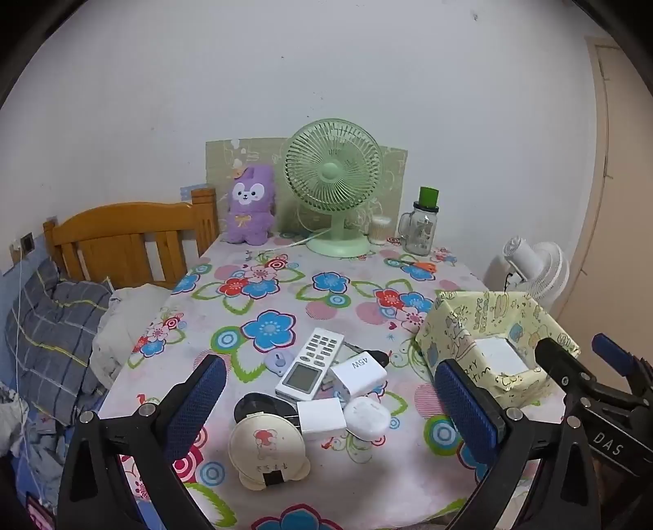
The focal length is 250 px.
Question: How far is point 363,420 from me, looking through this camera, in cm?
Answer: In this image, the depth of point 363,420 is roughly 23.0 centimeters.

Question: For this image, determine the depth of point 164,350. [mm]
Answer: Point 164,350 has a depth from the camera of 303 millimeters.

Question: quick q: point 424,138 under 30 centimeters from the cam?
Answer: No

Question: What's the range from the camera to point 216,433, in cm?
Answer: The distance from the camera to point 216,433 is 21.4 centimeters.

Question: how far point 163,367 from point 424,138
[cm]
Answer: Measured point to point, point 163,367 and point 424,138 are 83.1 centimeters apart.

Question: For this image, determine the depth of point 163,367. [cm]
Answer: Along the camera's viewing axis, point 163,367 is 27.7 centimeters out.

